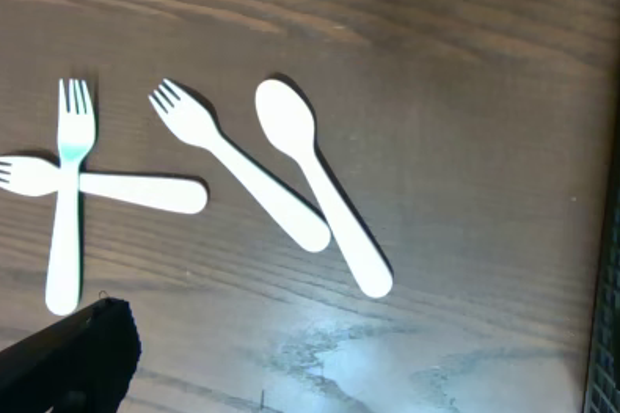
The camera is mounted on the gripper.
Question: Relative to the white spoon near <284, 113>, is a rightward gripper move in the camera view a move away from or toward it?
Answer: away from

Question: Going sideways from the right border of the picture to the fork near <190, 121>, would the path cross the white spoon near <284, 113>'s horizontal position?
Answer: yes

